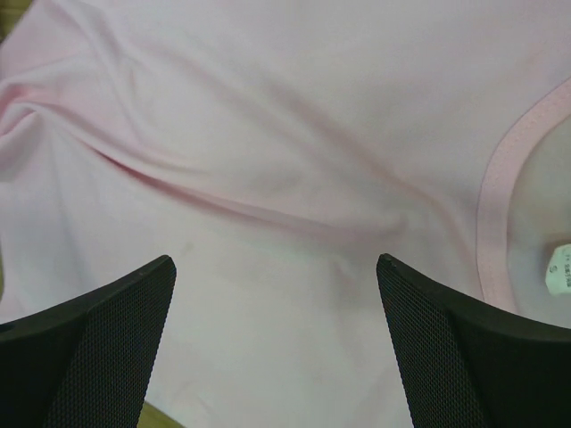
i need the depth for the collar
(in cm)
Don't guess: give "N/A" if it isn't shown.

The range from the camera to the collar is 18 cm.

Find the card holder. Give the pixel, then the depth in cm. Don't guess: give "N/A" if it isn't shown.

N/A

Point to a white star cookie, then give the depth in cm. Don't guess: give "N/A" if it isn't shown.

N/A

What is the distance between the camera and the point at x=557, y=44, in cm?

The range from the camera to the point at x=557, y=44 is 16 cm.

